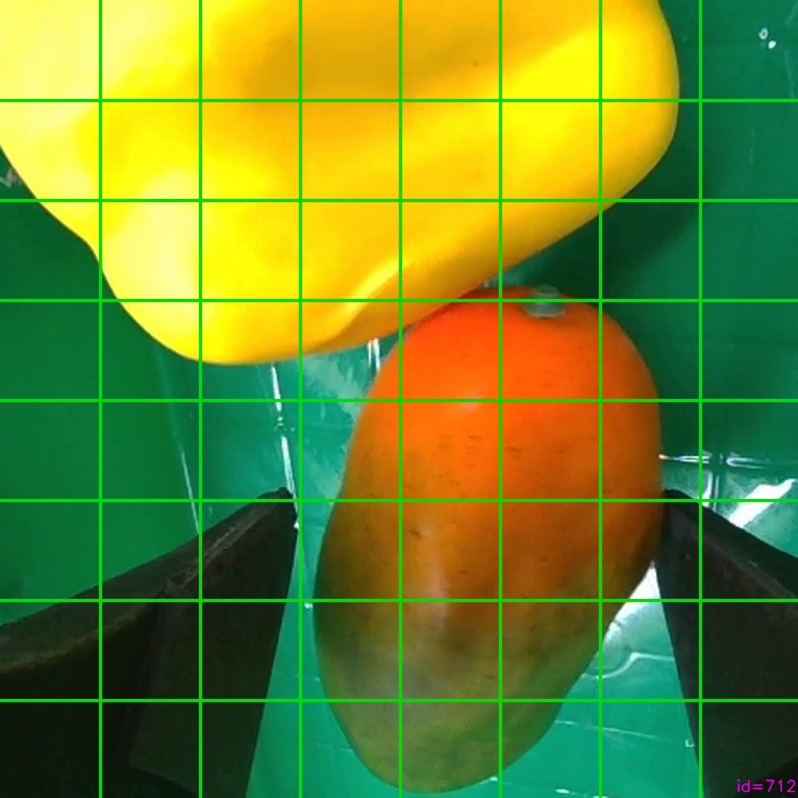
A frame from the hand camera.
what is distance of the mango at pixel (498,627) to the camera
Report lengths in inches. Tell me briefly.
About 4.4 in.
